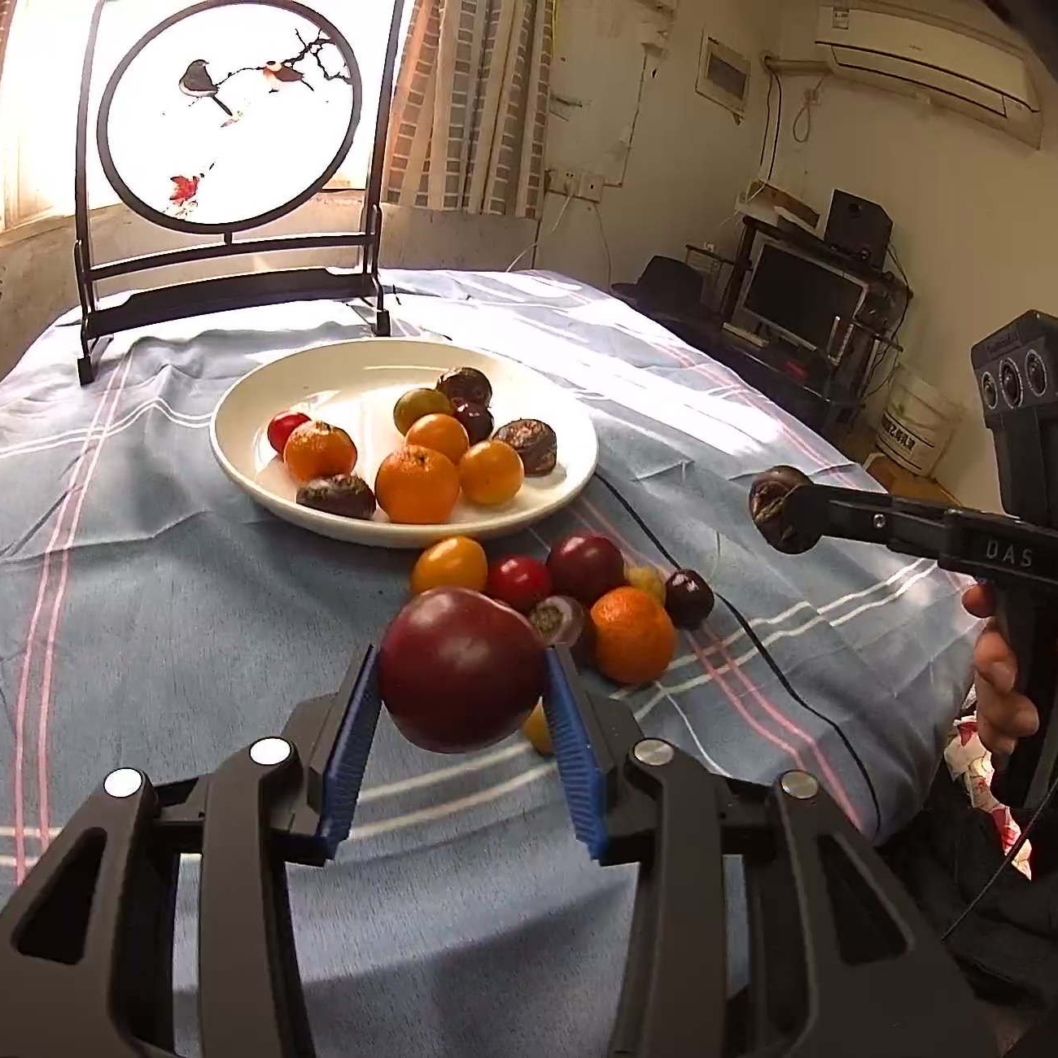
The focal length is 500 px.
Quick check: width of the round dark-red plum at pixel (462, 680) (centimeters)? ~3.8 cm
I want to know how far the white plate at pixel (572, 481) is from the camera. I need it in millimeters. ~287 mm
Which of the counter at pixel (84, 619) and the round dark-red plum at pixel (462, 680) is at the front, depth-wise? The round dark-red plum
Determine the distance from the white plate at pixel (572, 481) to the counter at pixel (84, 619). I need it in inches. ~11.0 in
